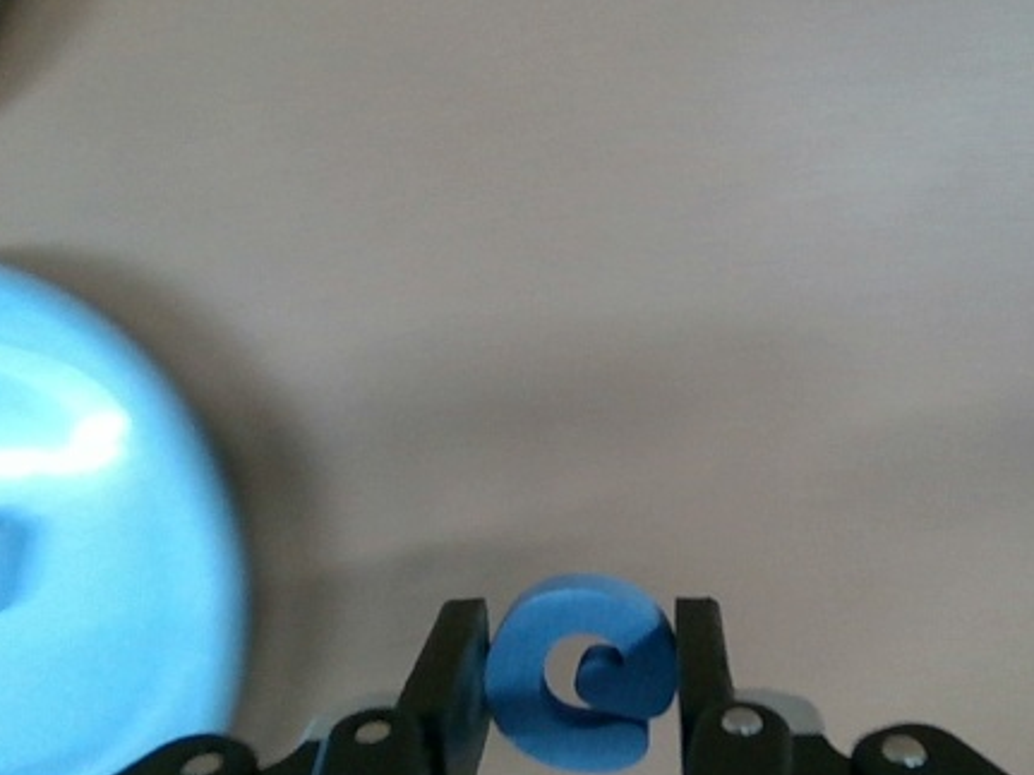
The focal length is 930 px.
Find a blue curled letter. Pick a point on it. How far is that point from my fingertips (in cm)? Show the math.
Where the fingertips would meet: at (579, 644), depth ≈ 16.4 cm
Blue curled letter: at (627, 675), depth ≈ 14.5 cm
Forward = object depth - fingertip depth = 14.5 - 16.4 = -1.9 cm
Right of the fingertips ≈ 0.9 cm
Down from the fingertips ≈ -0.2 cm
Straight-line distance = √(forward² + right² + down²) = √((-1.9)² + 0.9² + (-0.2)²) = 2.1 cm
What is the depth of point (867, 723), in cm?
26.4
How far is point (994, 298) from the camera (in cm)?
25.5
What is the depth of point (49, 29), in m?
0.28
